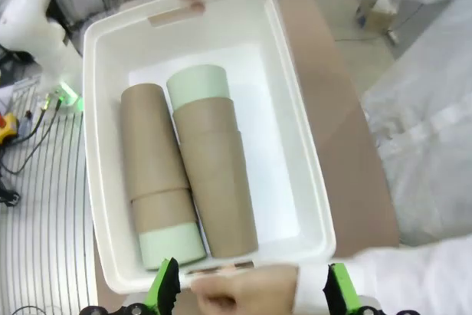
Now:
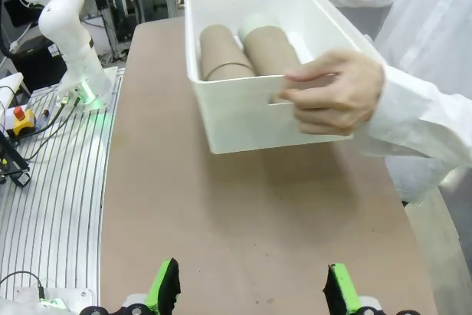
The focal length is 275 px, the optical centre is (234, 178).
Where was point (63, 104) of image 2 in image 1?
[43, 110]
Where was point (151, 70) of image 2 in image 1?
hidden
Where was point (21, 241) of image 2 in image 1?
[21, 265]
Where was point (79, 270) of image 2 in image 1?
[81, 299]
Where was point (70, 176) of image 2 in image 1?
[60, 196]
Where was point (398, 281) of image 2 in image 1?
out of view
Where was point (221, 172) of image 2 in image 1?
hidden
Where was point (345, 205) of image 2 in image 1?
hidden
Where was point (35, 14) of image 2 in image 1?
out of view
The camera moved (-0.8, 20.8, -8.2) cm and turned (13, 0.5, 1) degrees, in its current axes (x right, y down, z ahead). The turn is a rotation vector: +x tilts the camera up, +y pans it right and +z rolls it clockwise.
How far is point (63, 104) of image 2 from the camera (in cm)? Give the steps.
In image 1: (43, 110)
Lens distortion: too large to triangulate
Depth ~ 77.9 cm
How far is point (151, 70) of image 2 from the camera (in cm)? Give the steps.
In image 1: hidden, so can't triangulate
Depth ~ 73.2 cm
